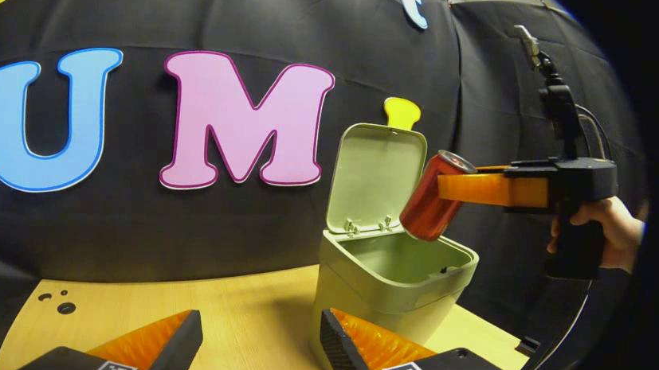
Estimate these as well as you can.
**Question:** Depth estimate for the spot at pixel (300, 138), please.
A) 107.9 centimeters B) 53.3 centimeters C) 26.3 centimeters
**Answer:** B) 53.3 centimeters

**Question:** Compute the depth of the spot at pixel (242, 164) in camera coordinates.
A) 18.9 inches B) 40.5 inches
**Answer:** A) 18.9 inches

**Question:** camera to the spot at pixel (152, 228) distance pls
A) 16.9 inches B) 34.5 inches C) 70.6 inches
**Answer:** A) 16.9 inches

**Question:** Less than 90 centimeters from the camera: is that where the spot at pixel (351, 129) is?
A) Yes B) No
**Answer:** A) Yes

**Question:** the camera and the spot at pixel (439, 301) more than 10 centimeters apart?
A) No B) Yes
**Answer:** B) Yes

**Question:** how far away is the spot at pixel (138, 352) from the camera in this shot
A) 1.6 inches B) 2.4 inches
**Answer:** B) 2.4 inches

